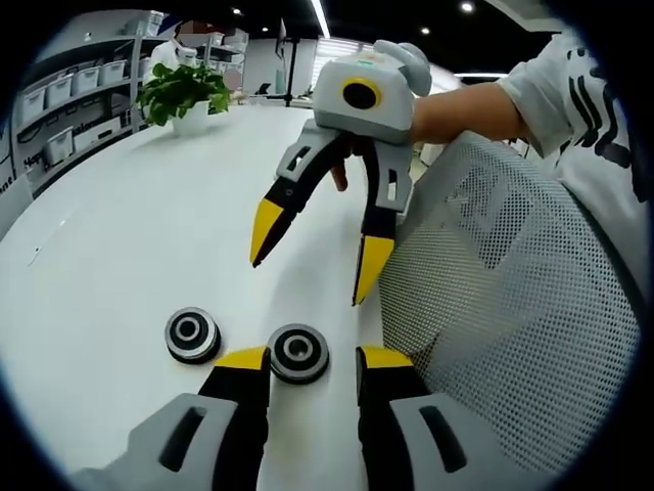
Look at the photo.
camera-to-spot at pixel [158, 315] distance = 6 in
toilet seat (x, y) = not found
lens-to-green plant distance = 18 in
